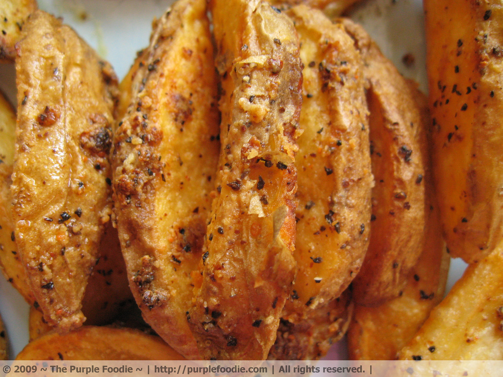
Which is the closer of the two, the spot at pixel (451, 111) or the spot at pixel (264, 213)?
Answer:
the spot at pixel (264, 213)
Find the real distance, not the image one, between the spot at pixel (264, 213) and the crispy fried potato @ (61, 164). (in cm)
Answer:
5 cm
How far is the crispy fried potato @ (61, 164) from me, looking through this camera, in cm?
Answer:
11 cm
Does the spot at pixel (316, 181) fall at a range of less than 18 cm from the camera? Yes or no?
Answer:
yes
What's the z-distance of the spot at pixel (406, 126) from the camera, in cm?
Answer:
13 cm
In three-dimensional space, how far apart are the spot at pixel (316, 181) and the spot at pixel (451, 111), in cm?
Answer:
4 cm
